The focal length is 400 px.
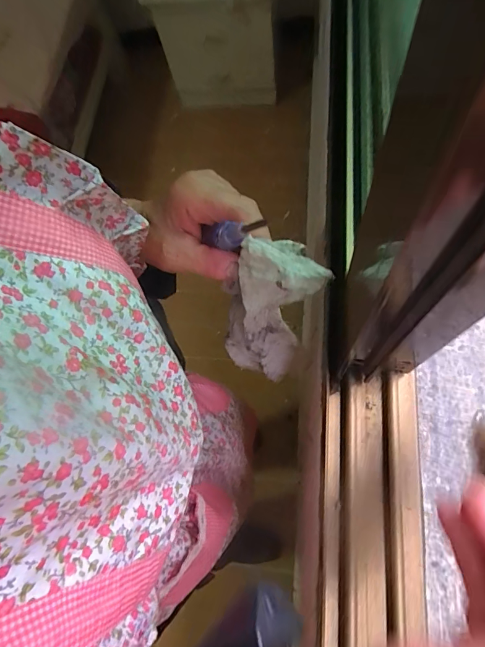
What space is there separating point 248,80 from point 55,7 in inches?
26.13

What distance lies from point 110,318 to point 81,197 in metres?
0.066

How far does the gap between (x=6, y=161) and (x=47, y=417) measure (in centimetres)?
11.3

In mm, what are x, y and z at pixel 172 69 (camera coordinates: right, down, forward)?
(-268, -970, 1533)

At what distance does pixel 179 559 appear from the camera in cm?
35.5

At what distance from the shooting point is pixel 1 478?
0.445 feet

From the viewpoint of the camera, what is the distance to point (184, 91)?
1.580 m

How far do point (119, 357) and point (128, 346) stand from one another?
0.011 m

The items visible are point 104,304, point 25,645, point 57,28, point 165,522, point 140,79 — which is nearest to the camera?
point 25,645

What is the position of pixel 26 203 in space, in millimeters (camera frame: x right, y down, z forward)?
(-105, -58, 195)

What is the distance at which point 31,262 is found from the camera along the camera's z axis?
0.651ft

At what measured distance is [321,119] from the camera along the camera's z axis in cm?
167.1

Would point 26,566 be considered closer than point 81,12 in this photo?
Yes

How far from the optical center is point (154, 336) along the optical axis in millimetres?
246

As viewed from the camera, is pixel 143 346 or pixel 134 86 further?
pixel 134 86

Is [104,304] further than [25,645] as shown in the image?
Yes

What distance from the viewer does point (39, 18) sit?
133.6cm

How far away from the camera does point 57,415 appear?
163 mm

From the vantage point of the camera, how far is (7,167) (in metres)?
0.180

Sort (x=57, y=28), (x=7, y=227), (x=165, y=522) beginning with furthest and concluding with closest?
(x=57, y=28) > (x=165, y=522) > (x=7, y=227)

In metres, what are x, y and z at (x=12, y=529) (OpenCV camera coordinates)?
(-0.086, 0.077, 0.150)

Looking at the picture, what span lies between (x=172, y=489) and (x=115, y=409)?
0.273 feet

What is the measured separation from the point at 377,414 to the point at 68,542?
0.741 feet
